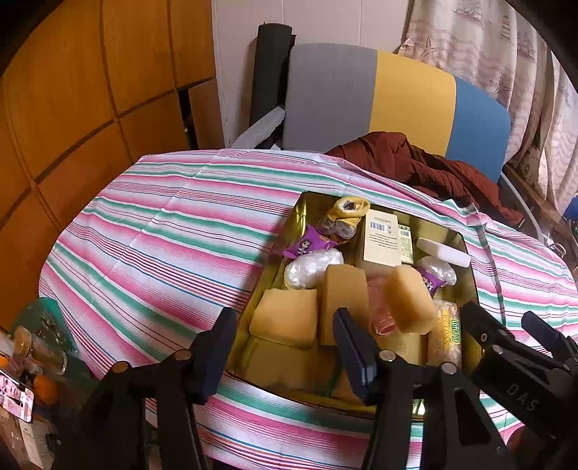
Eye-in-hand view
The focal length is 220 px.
The gold tin at (300, 213) and the striped tablecloth at (163, 246) are 233 millimeters apart.
The cream box at (382, 239) and the point at (279, 86) are 978 millimeters apart.
The point at (237, 141) and the point at (379, 112) are 610 millimeters apart.
The point at (387, 265) and the point at (364, 178) are 279 millimeters apart.
The point at (253, 343) and the point at (173, 366) are 176 millimeters apart.
From the viewpoint of this photo, the cream box at (382, 239) is 265 millimeters away.
The camera is separated from the point at (173, 366) by 69 millimeters.
